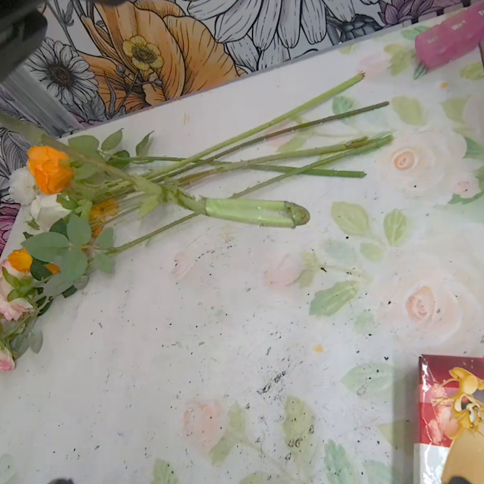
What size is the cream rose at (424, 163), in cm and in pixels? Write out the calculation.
Real span ≈ 8.0 cm
Edge pixels: (399, 191), (454, 132)
Span in pixels = sqrt((454 - 399)^2 + (191 - 132)^2) = 81 px
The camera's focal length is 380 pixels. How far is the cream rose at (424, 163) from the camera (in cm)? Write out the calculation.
Depth = focal length * real span / span in pixels = 380 * 8.0 / 81 = 37.5 cm
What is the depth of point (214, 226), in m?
0.456
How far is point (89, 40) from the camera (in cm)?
60.6
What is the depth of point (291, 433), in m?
0.323
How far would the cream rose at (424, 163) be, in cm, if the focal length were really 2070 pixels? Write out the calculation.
Depth = focal length * real span / span in pixels = 2070 * 8.0 / 81 = 204.4 cm
